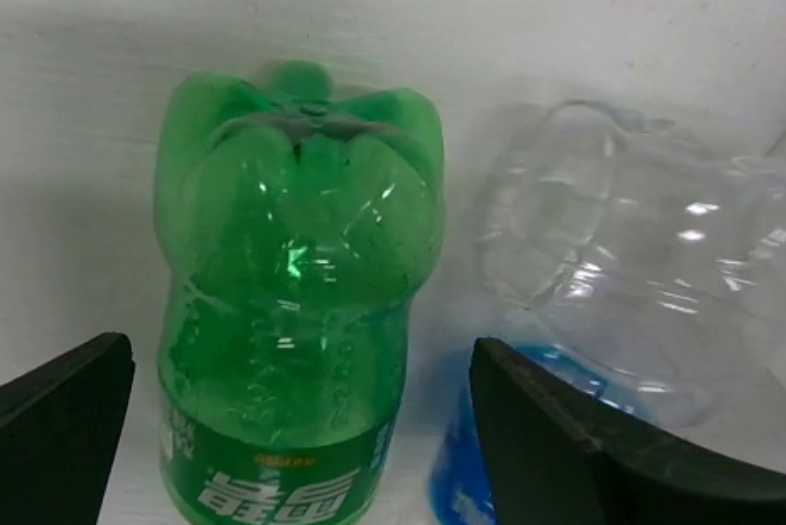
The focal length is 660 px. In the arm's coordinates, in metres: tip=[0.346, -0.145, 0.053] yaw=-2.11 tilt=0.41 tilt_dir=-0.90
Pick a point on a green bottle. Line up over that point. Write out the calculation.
Green bottle: at (296, 323)
Going straight down, the gripper lands at: (297, 351)
Error right in the image ~ -0.002 m
Error up in the image ~ 0.016 m
Image right, in the arm's axes = (cos(yaw), sin(yaw)) = (cos(-2.11), sin(-2.11)) = (-0.513, -0.858)
Image up, in the arm's axes = (-sin(yaw), cos(yaw)) = (0.858, -0.513)
Move = error right * image right + error up * image up = -0.002 * (-0.513, -0.858) + 0.016 * (0.858, -0.513) = (0.015, -0.006) m
Target = tip + move = (0.346, -0.145) + (0.015, -0.006) = (0.361, -0.151) m
Length of the move = sqrt(0.015**2 + (-0.006)**2) = 0.016 m
Already lined up (within 0.02 m)? 0.016 < 0.02, so yes
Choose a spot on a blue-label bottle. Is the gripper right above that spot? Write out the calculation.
Blue-label bottle: at (473, 495)
Going straight down, the gripper lands at: (297, 351)
Error right in the image ~ 0.041 m
Error up in the image ~ -0.039 m
Image right, in the arm's axes = (cos(yaw), sin(yaw)) = (cos(-2.11), sin(-2.11)) = (-0.513, -0.858)
Image up, in the arm's axes = (-sin(yaw), cos(yaw)) = (0.858, -0.513)
Move = error right * image right + error up * image up = 0.041 * (-0.513, -0.858) + (-0.039) * (0.858, -0.513) = (-0.054, -0.015) m
Target = tip + move = (0.346, -0.145) + (-0.054, -0.015) = (0.292, -0.160) m
Length of the move = sqrt((-0.054)**2 + (-0.015)**2) = 0.056 m
Lined up (within 0.02 m)? 0.056 >= 0.02, so no
